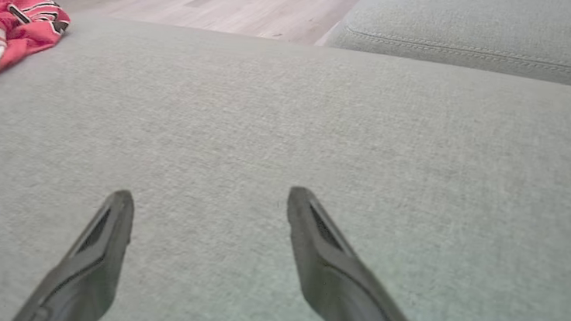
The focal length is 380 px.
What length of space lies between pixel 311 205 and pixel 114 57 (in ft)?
0.975

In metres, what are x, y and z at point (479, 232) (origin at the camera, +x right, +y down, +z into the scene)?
(0.080, 0.030, 0.178)

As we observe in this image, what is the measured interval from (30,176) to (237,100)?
140 mm

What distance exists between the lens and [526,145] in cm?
23.2

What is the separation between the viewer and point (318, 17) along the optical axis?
62.58 inches

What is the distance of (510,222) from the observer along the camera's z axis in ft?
0.603

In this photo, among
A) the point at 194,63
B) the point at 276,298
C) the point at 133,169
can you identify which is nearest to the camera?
the point at 276,298

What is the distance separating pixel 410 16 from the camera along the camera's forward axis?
20.48 inches

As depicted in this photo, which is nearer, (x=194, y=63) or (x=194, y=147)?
(x=194, y=147)

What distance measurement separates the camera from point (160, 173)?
7.81 inches

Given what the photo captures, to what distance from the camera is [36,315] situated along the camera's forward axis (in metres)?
0.059

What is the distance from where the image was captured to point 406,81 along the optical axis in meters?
0.299

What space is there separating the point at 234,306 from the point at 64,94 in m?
0.223

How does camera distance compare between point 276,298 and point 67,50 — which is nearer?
point 276,298

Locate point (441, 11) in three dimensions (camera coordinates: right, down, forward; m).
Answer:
(0.188, -0.184, 0.520)

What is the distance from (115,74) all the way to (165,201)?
0.550 ft

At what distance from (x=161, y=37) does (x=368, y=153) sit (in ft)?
0.875

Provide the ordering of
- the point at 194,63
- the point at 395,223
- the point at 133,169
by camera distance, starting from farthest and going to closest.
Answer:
the point at 194,63
the point at 133,169
the point at 395,223

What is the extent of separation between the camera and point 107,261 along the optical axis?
3.02 inches

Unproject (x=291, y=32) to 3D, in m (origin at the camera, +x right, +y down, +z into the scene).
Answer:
(0.017, -0.477, 1.467)

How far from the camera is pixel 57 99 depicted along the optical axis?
26.0cm

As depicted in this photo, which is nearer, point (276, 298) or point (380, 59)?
point (276, 298)
